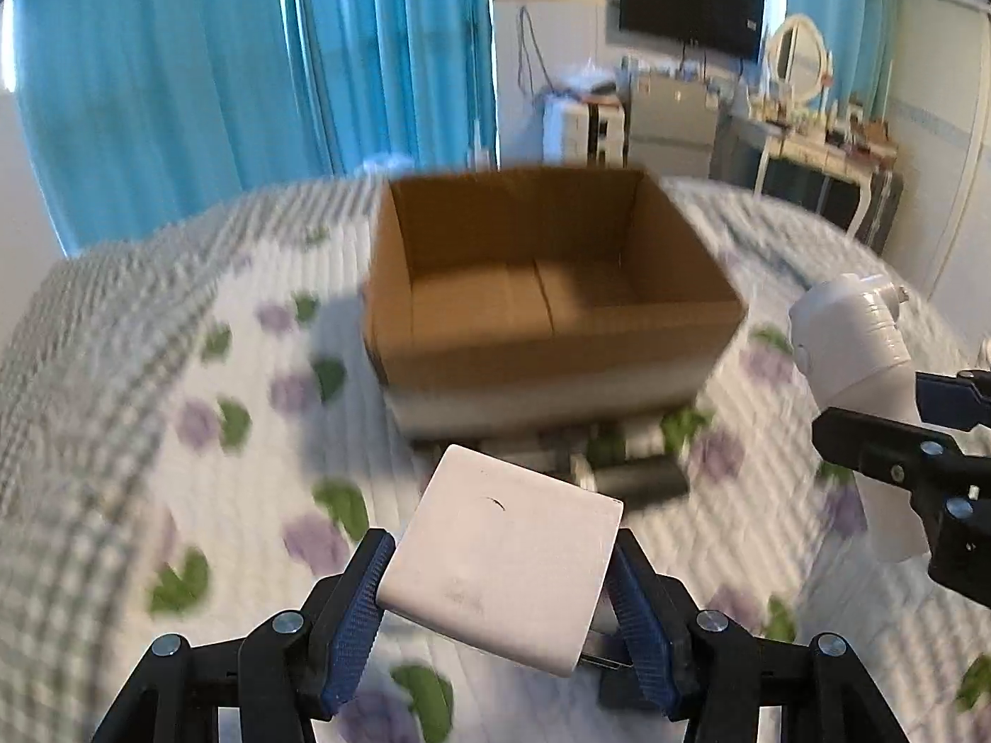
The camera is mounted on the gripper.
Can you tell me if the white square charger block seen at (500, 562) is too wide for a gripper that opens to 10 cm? No.
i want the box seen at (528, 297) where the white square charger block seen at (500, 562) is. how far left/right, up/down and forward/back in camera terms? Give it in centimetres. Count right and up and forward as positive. (-2.5, -14.4, -27.2)
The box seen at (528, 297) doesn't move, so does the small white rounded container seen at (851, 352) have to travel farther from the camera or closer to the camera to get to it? farther
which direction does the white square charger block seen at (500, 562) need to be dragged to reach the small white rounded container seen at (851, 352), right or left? right
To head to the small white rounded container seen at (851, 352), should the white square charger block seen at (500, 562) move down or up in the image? up
